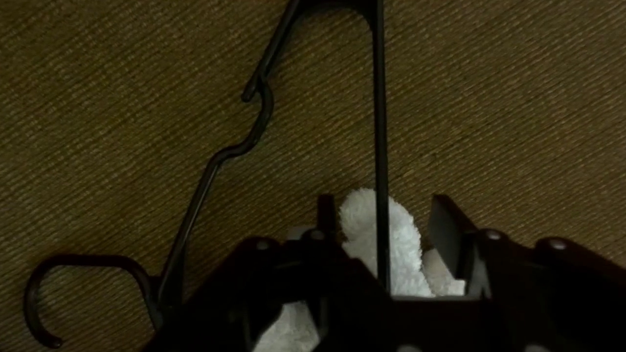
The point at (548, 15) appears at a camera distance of 220 mm.
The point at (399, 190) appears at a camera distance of 234 mm.
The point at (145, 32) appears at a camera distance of 211 mm.
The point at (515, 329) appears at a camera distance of 74 mm.
